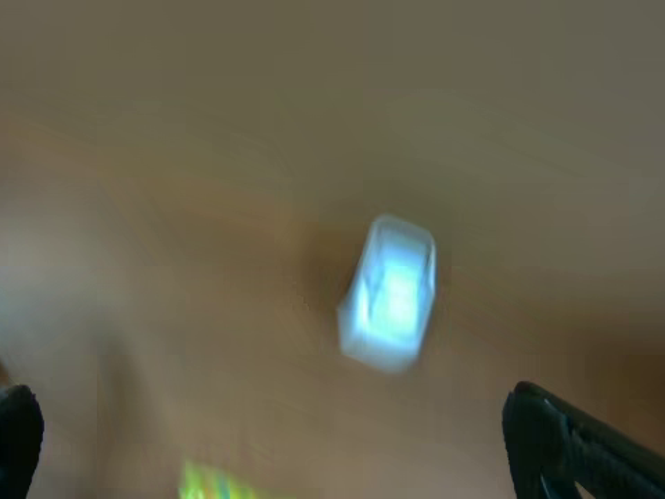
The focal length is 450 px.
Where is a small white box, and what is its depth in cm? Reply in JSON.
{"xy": [389, 300], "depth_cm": 57.6}
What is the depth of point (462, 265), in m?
0.668
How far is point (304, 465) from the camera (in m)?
0.520
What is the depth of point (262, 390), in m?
0.554
